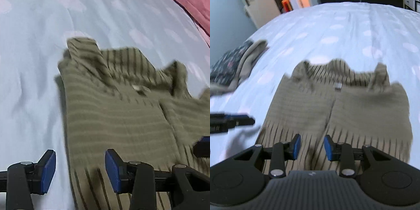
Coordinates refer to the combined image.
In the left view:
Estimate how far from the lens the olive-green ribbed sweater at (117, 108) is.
around 27.5 centimeters
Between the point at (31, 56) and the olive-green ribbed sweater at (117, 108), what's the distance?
around 14.3 centimeters
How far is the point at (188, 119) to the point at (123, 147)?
around 15.6 centimeters
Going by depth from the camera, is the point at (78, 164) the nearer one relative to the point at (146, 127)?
yes
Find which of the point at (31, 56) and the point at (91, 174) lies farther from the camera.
the point at (31, 56)
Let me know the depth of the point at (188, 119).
around 33.4 centimeters
